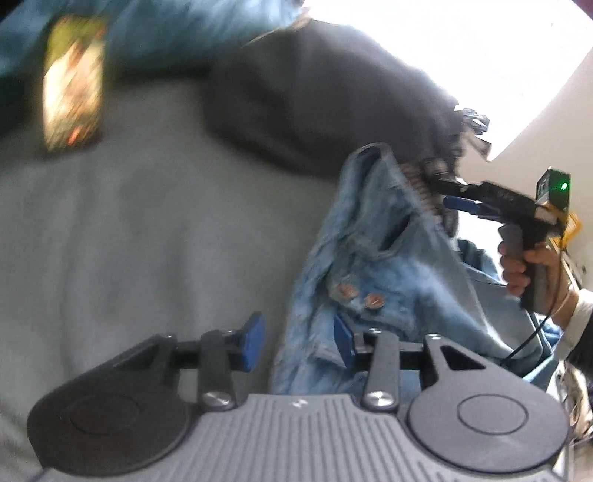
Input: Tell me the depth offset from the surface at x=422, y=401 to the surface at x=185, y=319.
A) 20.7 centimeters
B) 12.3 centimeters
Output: B
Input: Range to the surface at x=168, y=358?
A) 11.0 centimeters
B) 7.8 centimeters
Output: B
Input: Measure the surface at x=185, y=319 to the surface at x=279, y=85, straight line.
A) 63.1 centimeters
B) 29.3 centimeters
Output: B
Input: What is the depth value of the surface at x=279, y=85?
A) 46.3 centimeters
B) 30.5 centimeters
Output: B
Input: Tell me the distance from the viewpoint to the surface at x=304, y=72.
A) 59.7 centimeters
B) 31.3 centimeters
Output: B
